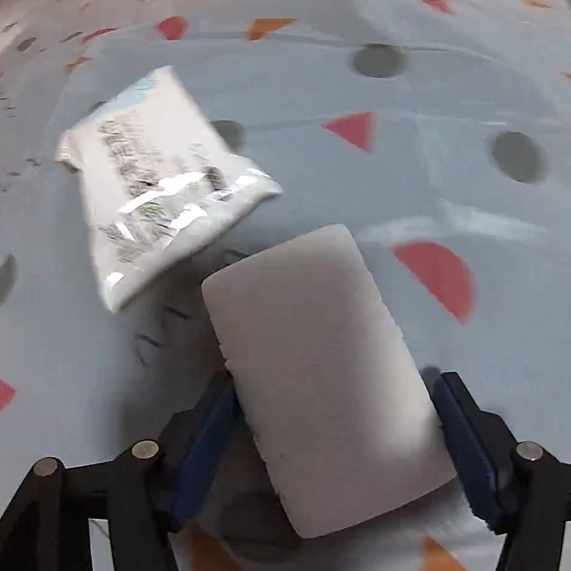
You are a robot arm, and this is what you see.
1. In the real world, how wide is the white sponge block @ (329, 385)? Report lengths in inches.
Maybe 2.1 in.
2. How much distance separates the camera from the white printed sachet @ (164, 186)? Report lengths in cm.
It's about 13.6 cm away.
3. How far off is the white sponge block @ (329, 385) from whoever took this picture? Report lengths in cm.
I'd say 10.3 cm.
